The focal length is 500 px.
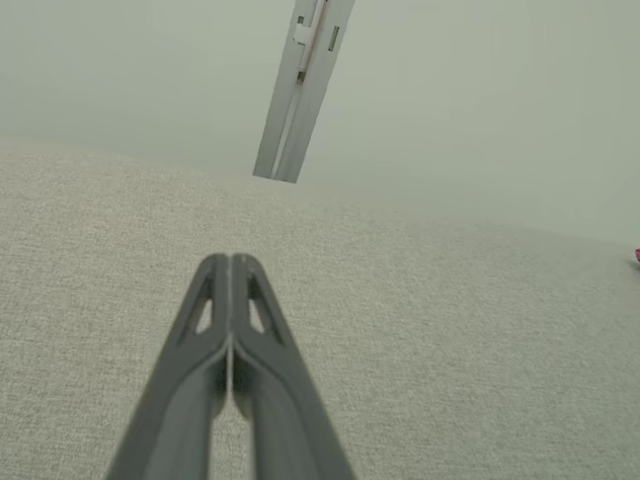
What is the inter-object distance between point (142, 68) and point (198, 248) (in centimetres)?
49.3

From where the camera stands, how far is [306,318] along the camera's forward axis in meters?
0.32

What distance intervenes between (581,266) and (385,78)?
0.41m

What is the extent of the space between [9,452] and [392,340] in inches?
8.91

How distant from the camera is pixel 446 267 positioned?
0.44m

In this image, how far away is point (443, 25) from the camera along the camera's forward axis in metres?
0.79

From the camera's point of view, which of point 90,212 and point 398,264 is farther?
point 398,264

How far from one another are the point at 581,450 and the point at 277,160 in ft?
2.08

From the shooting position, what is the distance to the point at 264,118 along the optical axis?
805mm

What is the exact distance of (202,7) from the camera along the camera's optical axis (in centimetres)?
69.8

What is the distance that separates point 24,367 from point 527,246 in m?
0.49

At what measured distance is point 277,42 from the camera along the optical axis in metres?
0.75

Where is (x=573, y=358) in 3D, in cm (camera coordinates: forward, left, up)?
(37.9, -17.1, -8.2)

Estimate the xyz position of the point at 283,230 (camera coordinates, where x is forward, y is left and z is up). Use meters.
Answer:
(0.411, 0.031, 0.009)

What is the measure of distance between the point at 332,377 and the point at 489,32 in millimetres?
700

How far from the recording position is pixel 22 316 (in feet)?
0.79

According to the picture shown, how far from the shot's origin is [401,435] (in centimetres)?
26.7

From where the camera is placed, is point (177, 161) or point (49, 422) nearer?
point (49, 422)

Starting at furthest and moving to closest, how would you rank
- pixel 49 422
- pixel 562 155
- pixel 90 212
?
pixel 562 155 → pixel 90 212 → pixel 49 422

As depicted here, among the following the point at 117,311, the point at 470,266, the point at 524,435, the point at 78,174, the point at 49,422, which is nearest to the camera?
the point at 49,422

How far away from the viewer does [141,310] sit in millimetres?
275

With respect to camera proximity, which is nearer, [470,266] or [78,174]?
[78,174]

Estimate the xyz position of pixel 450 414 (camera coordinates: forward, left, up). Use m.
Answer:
(0.291, -0.070, -0.096)
